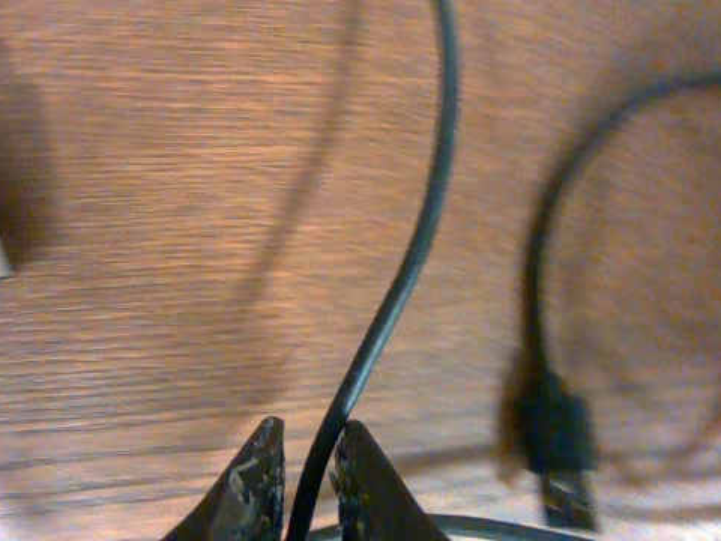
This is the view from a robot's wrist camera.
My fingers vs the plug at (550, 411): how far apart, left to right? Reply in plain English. Around 5.9cm right.
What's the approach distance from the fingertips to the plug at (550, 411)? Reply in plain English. Around 2.5cm forward.
